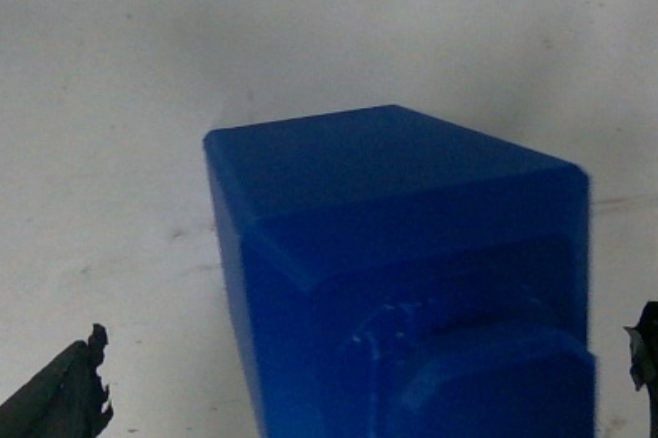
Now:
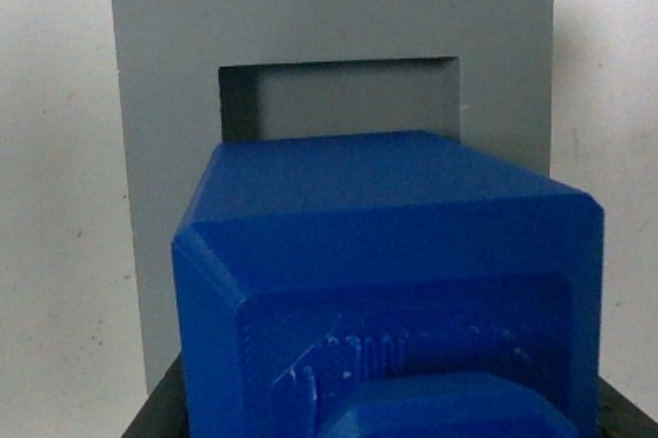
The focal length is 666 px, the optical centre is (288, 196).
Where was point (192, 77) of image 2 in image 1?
out of view
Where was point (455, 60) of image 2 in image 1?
out of view
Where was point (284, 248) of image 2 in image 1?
moved
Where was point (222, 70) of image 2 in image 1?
out of view
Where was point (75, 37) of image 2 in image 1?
out of view
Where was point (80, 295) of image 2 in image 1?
out of view
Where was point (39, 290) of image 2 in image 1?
out of view
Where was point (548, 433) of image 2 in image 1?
on the gripper
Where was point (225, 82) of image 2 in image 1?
out of view
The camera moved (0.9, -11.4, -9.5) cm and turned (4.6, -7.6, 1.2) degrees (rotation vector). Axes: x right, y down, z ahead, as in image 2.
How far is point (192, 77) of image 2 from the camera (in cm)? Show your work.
In image 1: out of view, so can't triangulate
Estimated depth ≈ 13.9 cm
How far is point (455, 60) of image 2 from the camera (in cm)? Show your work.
In image 1: out of view, so can't triangulate
Estimated depth ≈ 14.5 cm
